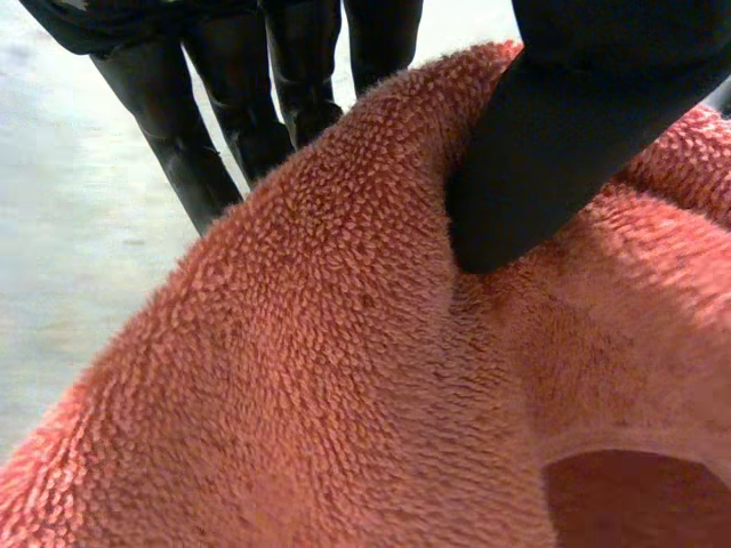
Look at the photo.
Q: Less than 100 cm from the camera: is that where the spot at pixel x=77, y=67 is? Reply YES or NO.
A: YES.
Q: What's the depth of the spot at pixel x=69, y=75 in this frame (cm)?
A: 58.8 cm.
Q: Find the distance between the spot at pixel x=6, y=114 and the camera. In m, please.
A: 0.552 m.
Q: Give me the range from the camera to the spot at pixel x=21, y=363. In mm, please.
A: 511 mm.
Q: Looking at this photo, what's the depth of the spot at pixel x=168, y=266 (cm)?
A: 58.8 cm.
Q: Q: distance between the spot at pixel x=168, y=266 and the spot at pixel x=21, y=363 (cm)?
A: 19.4 cm.
